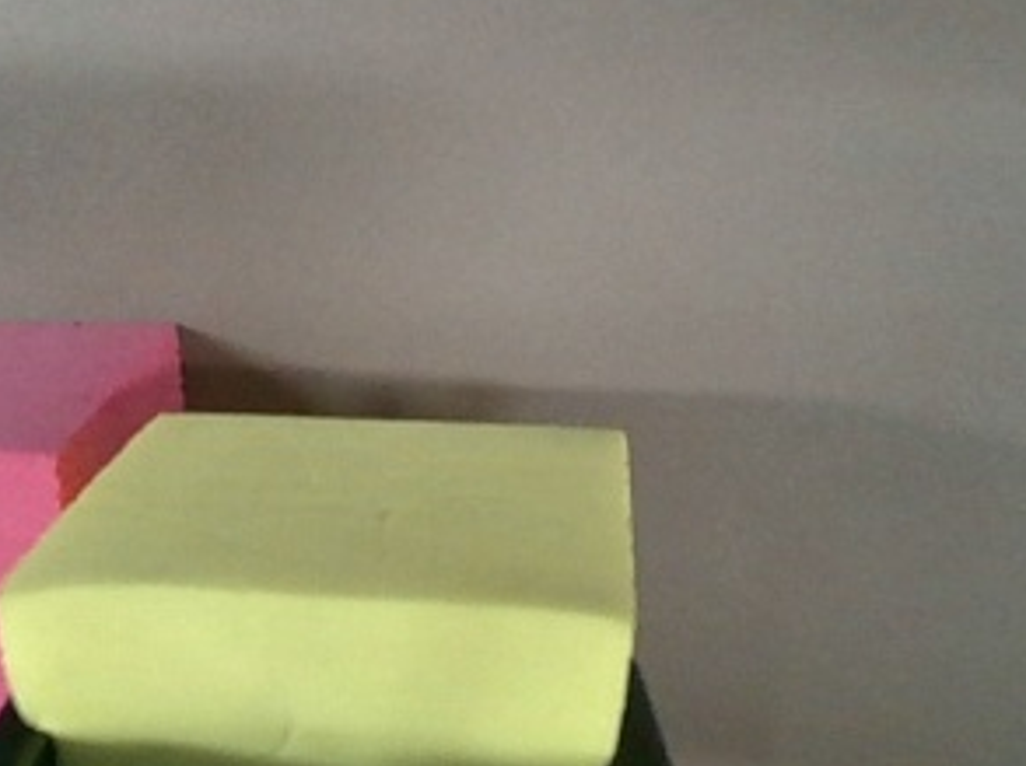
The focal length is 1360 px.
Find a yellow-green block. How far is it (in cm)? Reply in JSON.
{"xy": [320, 648], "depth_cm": 13.5}
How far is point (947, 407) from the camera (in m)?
0.227
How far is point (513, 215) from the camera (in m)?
0.225
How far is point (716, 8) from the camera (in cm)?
21.4
